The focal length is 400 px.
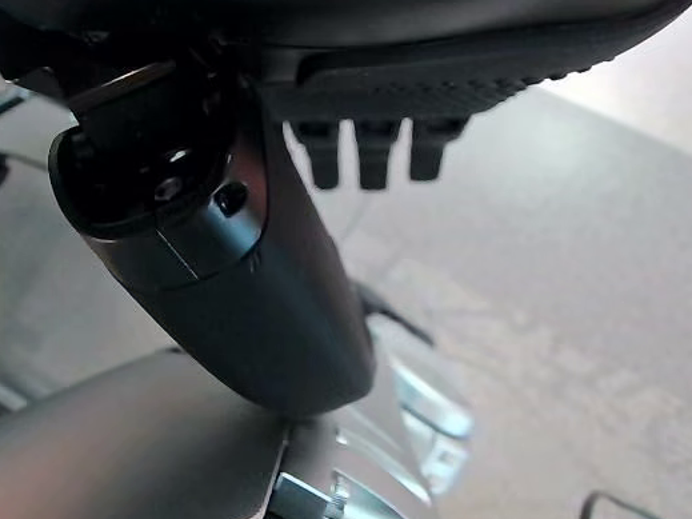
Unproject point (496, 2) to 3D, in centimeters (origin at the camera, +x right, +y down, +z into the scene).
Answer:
(1.8, -3.0, 4.8)

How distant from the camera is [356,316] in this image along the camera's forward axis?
11.3 cm

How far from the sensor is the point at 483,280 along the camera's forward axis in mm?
636

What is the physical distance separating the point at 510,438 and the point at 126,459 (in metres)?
0.650

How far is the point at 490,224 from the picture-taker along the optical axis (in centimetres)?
63.6

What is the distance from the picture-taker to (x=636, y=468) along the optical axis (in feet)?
2.044

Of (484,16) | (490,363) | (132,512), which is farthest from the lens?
(490,363)

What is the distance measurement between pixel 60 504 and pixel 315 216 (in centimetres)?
8.2

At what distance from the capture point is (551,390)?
2.059 feet

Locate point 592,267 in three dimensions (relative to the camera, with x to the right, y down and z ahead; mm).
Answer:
(373, 11, 632)

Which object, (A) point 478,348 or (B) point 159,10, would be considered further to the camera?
(A) point 478,348

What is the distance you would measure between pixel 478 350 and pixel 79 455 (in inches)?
23.95

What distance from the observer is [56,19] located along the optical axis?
0.057m

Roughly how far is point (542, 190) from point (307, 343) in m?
0.634

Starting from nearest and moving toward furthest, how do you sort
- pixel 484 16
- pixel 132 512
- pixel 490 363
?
1. pixel 484 16
2. pixel 132 512
3. pixel 490 363

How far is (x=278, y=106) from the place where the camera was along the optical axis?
7.0cm

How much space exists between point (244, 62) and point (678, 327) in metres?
0.777

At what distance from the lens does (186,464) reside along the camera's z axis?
0.321 feet

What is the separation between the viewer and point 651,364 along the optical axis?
629 mm

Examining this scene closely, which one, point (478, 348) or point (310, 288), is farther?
point (478, 348)

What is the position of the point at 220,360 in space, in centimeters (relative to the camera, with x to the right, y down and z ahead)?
(-2.6, 2.1, 8.3)

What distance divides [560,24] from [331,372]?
0.289 feet

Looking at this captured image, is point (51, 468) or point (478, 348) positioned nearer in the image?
point (51, 468)
